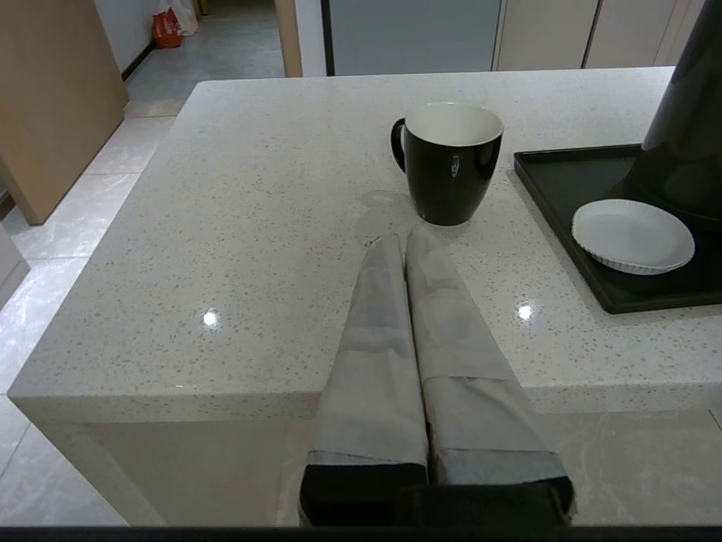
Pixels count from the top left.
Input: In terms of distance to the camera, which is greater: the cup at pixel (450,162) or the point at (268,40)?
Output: point at (268,40)
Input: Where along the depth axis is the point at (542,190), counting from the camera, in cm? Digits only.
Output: 52.4
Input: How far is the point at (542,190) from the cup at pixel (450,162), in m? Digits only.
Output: 0.152
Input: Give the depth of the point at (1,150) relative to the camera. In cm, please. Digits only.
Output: 168.8
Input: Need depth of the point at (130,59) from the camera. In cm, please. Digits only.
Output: 312.5
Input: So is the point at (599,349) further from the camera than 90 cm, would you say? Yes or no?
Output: No.
